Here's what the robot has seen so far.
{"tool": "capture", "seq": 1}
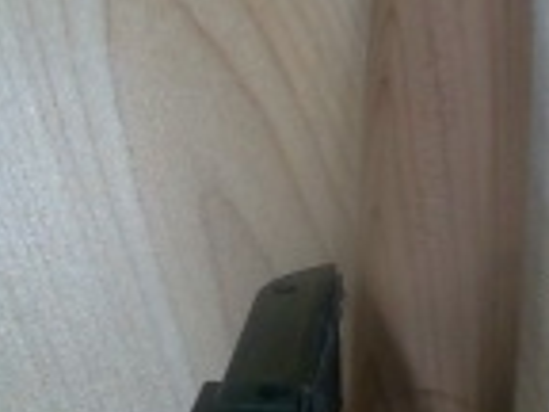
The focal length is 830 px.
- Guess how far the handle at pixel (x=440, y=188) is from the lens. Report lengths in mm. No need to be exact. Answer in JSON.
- {"answer_mm": 107}
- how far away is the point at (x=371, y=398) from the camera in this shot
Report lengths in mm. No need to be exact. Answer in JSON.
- {"answer_mm": 102}
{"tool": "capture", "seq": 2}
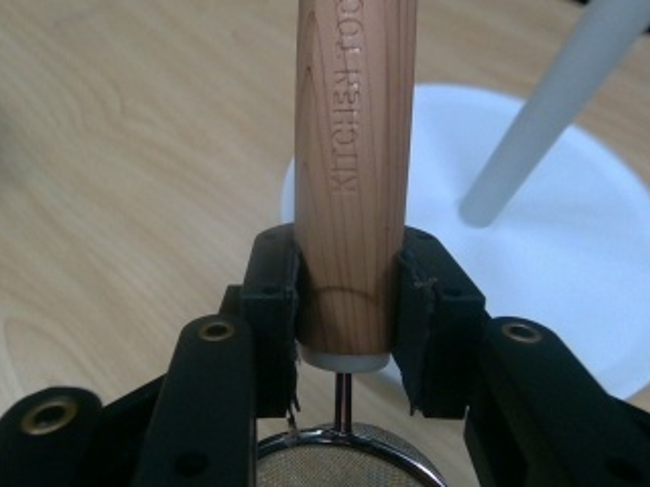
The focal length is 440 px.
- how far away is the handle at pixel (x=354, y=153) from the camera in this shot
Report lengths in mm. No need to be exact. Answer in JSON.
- {"answer_mm": 87}
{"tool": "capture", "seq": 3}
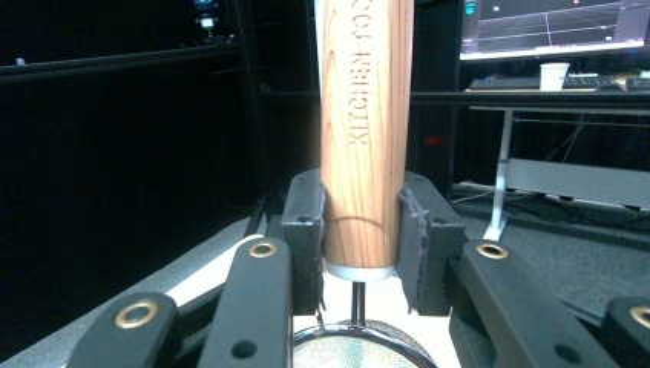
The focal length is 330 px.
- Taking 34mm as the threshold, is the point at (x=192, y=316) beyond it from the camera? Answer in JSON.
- {"answer": true}
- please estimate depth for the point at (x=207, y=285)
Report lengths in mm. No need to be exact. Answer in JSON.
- {"answer_mm": 581}
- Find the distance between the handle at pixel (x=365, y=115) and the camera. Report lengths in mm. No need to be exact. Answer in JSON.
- {"answer_mm": 88}
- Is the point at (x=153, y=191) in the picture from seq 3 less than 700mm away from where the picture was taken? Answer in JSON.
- {"answer": false}
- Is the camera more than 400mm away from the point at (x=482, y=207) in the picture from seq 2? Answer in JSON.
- {"answer": false}
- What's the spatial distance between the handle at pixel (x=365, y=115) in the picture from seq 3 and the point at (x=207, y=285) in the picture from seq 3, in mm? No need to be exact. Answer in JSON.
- {"answer_mm": 573}
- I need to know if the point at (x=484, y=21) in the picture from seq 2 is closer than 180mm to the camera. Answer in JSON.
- {"answer": false}
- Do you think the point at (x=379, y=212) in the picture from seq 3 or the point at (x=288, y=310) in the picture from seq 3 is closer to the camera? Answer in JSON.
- {"answer": "point at (x=288, y=310) in the picture from seq 3"}
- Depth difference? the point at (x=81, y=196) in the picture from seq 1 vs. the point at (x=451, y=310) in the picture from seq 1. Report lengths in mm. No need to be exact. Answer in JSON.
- {"answer_mm": 28}
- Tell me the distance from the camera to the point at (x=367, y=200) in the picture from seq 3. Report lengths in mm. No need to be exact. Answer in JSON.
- {"answer_mm": 92}
